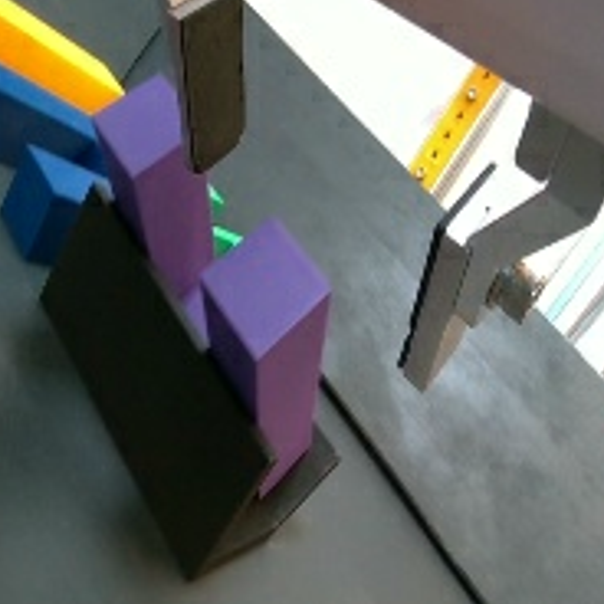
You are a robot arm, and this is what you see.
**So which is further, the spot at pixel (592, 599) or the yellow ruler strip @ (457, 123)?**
yellow ruler strip @ (457, 123)

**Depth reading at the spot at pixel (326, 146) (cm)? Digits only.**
53.2

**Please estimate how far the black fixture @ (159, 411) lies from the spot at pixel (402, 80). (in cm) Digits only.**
54.4

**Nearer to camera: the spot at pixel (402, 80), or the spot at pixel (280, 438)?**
spot at pixel (280, 438)

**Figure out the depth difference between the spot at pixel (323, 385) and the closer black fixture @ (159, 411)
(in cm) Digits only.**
22.9

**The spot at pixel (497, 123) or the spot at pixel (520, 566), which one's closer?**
spot at pixel (520, 566)

